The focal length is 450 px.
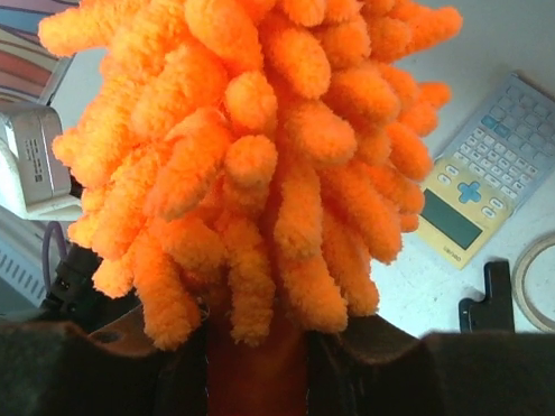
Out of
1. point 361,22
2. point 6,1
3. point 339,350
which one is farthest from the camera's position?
point 6,1

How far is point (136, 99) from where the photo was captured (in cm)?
8.1

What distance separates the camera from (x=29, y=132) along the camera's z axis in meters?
0.192

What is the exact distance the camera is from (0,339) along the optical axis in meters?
0.033

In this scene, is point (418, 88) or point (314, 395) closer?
point (314, 395)

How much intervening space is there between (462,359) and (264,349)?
0.197 ft

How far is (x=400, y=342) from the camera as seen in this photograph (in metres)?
0.074

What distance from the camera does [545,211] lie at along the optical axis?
392 millimetres

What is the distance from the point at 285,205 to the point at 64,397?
0.173 feet

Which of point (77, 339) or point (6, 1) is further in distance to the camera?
point (6, 1)

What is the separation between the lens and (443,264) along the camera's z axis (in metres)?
0.410

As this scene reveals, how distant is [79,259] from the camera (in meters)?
0.255

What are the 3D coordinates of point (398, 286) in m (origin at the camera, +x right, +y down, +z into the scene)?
(0.113, 0.073, 0.419)

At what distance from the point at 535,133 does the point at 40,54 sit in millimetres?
553

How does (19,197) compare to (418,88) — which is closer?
(418,88)

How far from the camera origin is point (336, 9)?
83mm

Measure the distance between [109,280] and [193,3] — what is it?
0.053 metres

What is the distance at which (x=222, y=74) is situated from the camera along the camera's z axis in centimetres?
8.0

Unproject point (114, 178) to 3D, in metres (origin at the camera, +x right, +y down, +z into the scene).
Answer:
(-0.031, -0.006, 0.084)

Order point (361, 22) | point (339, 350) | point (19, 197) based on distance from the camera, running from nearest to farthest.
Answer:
point (339, 350) < point (361, 22) < point (19, 197)

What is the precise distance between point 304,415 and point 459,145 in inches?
13.91

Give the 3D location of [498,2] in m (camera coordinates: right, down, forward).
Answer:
(0.199, -0.185, 0.403)

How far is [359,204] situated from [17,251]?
541 mm
